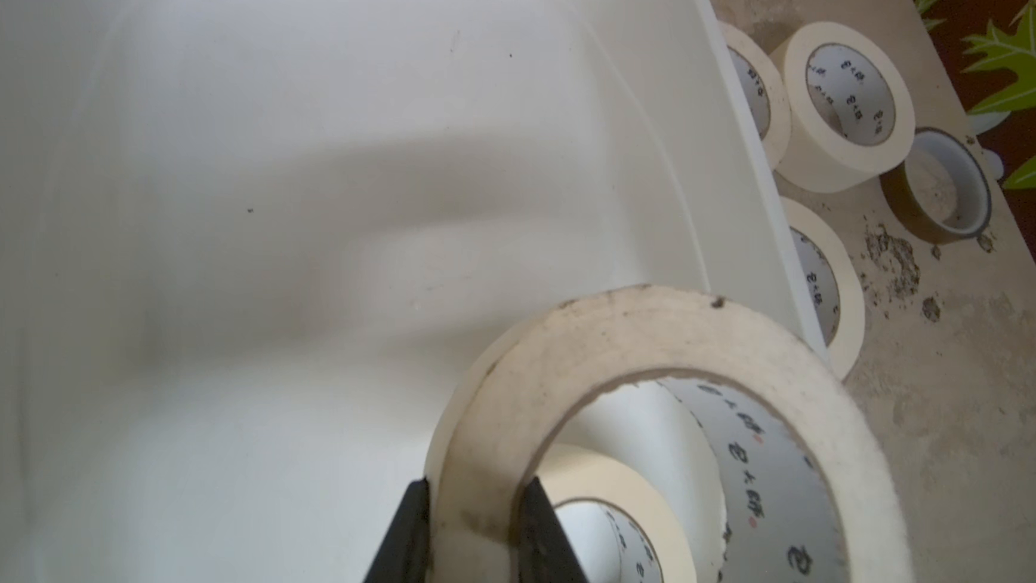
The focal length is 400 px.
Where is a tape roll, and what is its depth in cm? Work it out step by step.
Position in the image: (854, 121)
Opposite edges: (839, 24), (848, 187)
Span in the image = sqrt((848 - 839)**2 + (187 - 24)**2) = 163 px
True span ~ 12.2 cm
Depth = focal length * true span / span in the image = 400 * 12.2 / 163 = 29.9 cm
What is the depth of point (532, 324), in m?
0.09
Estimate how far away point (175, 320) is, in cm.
20.7
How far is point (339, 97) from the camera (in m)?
0.25
